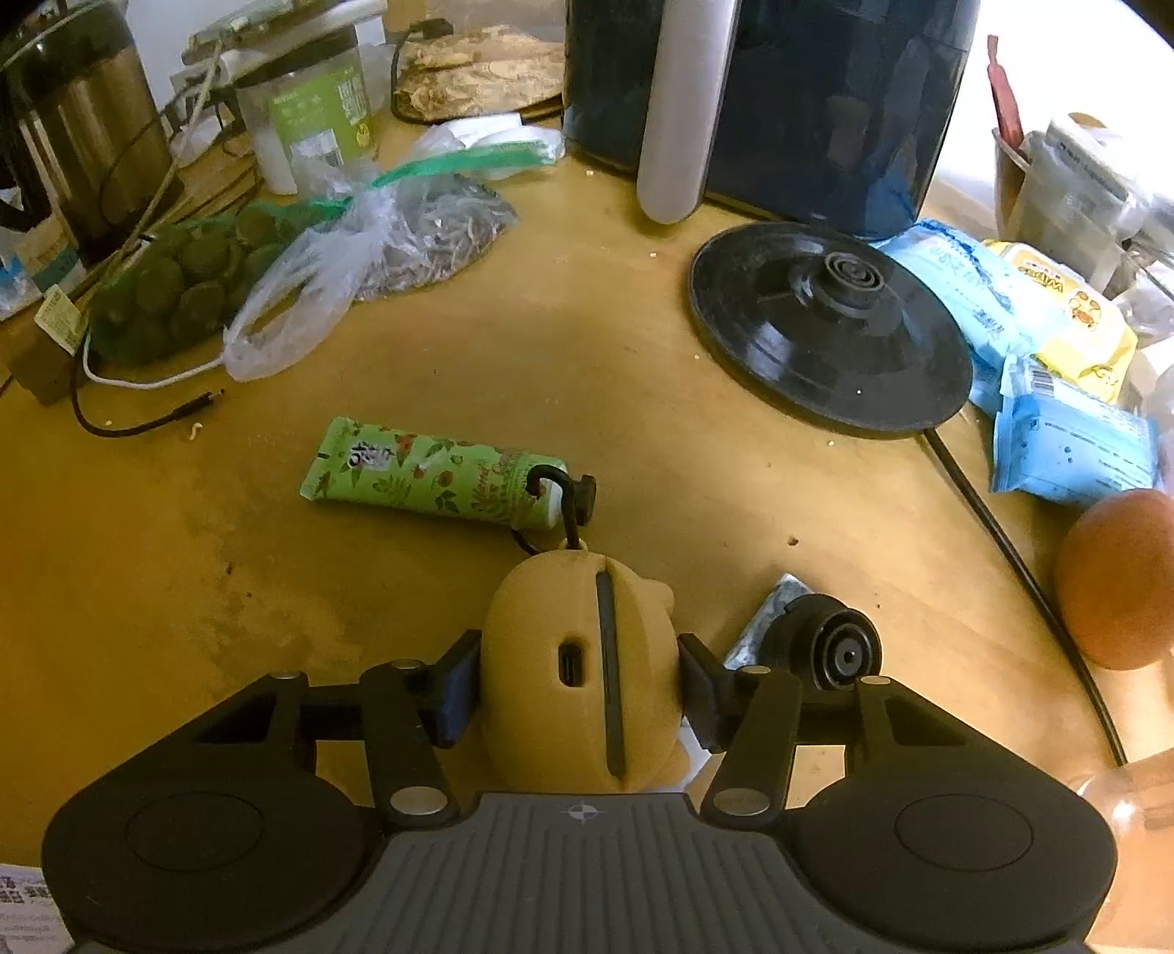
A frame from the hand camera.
Operator: Would you be wrong to say the dark air fryer is in neither the centre nor the right of the picture?
Robot: yes
Operator: Suppose a robot must pull the dark air fryer, not push it, so it lines up with the image centre. Which side of the dark air fryer should the gripper hold, right or left?
Robot: left
Operator: Making a collage where they overlap and the real depth order is kept, which of the dark air fryer or the yellow toy goes in front?
Robot: the yellow toy
